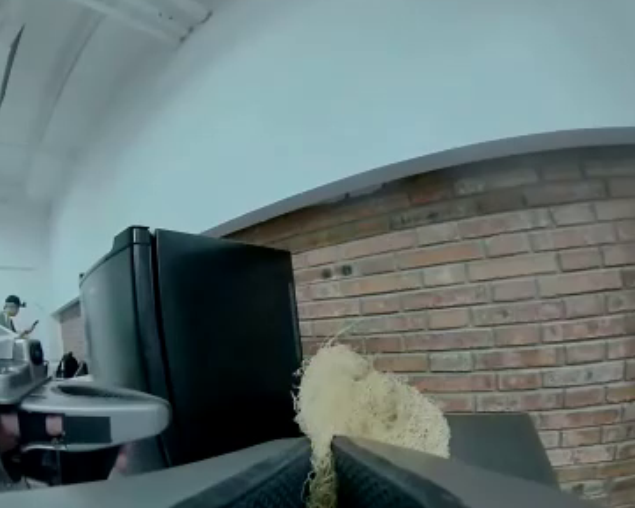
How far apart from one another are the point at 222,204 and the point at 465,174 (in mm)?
798

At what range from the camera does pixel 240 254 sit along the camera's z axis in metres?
0.521

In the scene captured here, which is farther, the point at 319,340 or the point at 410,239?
the point at 319,340

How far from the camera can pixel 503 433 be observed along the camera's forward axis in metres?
0.433

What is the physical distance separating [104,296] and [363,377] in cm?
49.2

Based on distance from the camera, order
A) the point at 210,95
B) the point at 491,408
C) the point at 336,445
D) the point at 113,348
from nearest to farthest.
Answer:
the point at 336,445 → the point at 113,348 → the point at 491,408 → the point at 210,95

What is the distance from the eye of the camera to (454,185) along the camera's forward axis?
696 mm

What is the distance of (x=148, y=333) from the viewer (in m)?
0.335

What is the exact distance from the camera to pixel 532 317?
54.4cm

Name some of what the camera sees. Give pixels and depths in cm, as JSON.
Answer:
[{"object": "scrubber", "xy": [366, 398], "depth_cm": 10.3}]

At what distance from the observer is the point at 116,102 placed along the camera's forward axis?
192.3 cm

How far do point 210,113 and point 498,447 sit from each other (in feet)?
4.882

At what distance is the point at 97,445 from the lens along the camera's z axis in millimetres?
115

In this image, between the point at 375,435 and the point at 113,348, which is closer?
the point at 375,435

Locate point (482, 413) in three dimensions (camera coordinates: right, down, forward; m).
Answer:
(0.448, 0.413, 0.550)

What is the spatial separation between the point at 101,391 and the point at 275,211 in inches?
30.19

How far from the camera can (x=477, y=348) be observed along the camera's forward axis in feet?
1.967

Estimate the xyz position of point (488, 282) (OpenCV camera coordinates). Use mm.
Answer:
(445, 60, 616)
